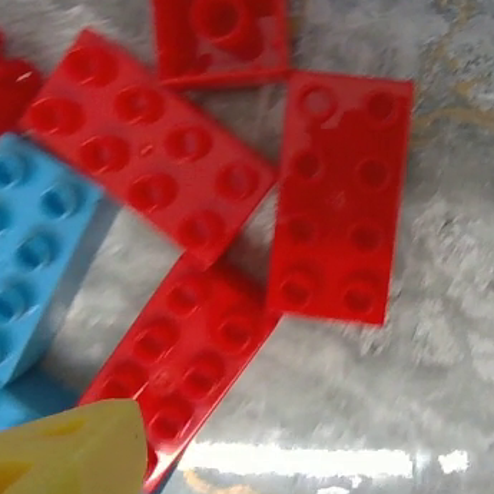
Q: How wide does the hand have to open to take the red brick seen at (342, 195)? Tell me briefly.
A: To grasp the red brick seen at (342, 195), the gripper must open about 3.0 centimetres.
Q: Whats the length of the red brick seen at (342, 195)
Tell me briefly.
A: The estimate for the length of the red brick seen at (342, 195) is 6.2 centimetres.
Q: how far away is the red brick seen at (342, 195) from the camera in this shot
Tell me briefly.
A: Along the camera's viewing axis, the red brick seen at (342, 195) is 14.1 centimetres out.
